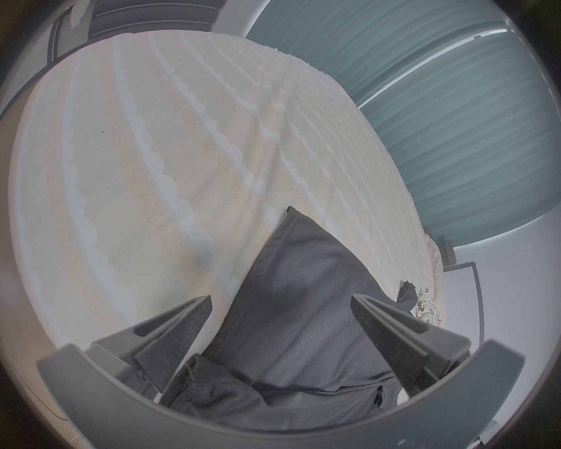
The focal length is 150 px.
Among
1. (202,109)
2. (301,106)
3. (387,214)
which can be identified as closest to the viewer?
(202,109)

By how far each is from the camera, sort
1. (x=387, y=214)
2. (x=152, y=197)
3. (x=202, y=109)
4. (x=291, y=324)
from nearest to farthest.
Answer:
(x=152, y=197)
(x=291, y=324)
(x=202, y=109)
(x=387, y=214)

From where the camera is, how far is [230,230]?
13.1cm

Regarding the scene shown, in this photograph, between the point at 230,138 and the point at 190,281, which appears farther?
the point at 230,138

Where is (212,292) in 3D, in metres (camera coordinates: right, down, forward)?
(-0.053, 0.054, 0.108)

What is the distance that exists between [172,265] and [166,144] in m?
0.114

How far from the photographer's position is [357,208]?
284 millimetres

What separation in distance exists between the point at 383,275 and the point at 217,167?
0.369m

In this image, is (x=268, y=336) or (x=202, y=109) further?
(x=202, y=109)

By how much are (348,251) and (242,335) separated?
0.171 m

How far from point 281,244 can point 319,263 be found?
5.6 cm

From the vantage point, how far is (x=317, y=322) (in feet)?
0.483

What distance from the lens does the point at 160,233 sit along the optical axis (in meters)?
0.099

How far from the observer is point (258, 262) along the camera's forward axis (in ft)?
0.436

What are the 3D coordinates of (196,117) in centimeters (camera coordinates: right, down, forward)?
(-9.7, -12.6, 14.1)

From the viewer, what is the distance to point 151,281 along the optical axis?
0.281 feet

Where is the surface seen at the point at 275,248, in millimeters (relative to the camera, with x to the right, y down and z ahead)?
(-4, 23, 143)

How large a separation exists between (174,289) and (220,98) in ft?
0.780

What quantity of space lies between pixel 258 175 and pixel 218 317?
143mm

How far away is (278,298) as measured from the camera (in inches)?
5.09

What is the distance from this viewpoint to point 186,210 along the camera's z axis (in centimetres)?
11.5

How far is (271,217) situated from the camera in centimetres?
16.0

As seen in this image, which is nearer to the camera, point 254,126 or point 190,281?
point 190,281
